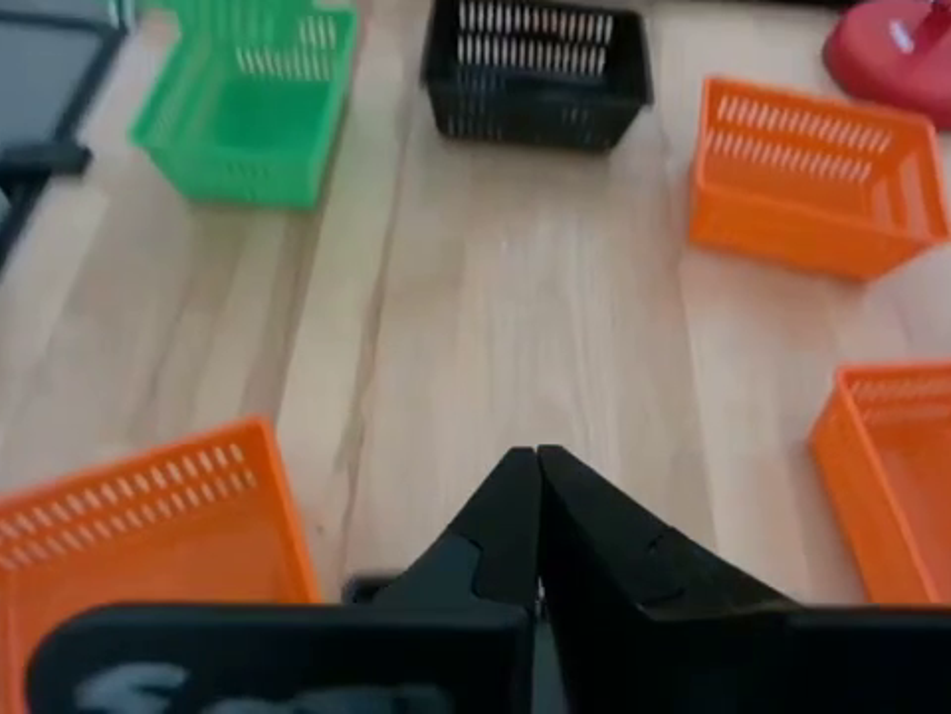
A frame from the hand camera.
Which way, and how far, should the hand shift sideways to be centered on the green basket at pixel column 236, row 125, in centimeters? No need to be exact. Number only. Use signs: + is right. -18
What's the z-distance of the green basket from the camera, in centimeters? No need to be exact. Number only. 46
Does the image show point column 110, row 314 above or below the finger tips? above
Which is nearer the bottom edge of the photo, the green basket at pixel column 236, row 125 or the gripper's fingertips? the gripper's fingertips
